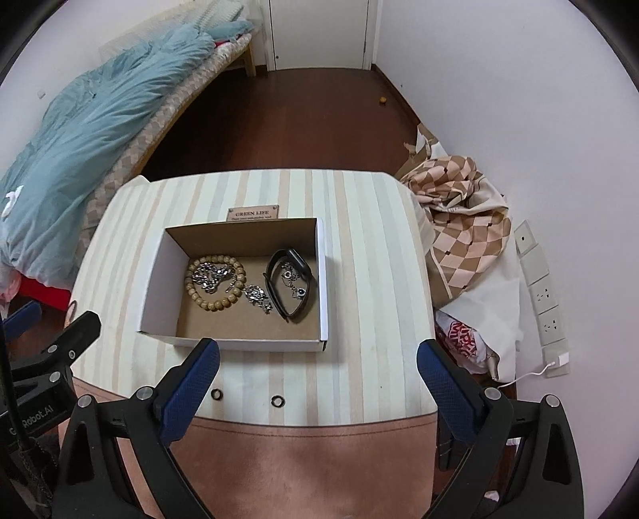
What's the camera's distance to point 147,289 (cm)? A rough figure will do.
I'd say 20 centimeters.

What's the camera's distance to point 203,273 (cm)? A rough figure will do.
I'd say 28 centimeters.

What's the camera's distance to point 380,367 (cm)? A rough figure will do.
I'd say 24 centimeters.

What's the camera's distance to point 383,364 (cm)? A rough figure will do.
I'd say 25 centimeters.

